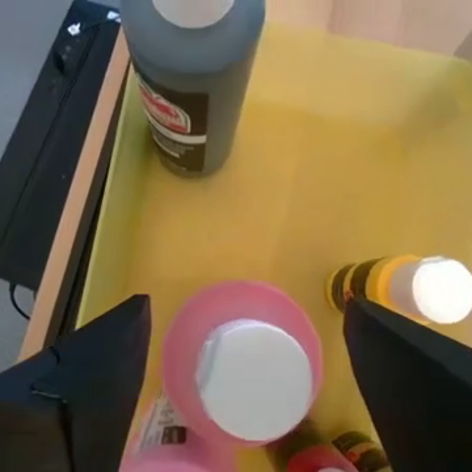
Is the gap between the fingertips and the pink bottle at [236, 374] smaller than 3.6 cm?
yes
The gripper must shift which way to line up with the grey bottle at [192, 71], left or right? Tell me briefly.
Pretty sure it's left.
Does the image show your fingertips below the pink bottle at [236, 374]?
No.
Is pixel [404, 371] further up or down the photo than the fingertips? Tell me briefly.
Pixel [404, 371] is further down in the photo.
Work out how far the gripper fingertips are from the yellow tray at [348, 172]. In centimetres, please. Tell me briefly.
I estimate 19.6 cm.
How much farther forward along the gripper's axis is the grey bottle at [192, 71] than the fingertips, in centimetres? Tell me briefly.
Approx. 5.6 cm.
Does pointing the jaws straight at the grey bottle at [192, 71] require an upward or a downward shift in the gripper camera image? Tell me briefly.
I'd say up.
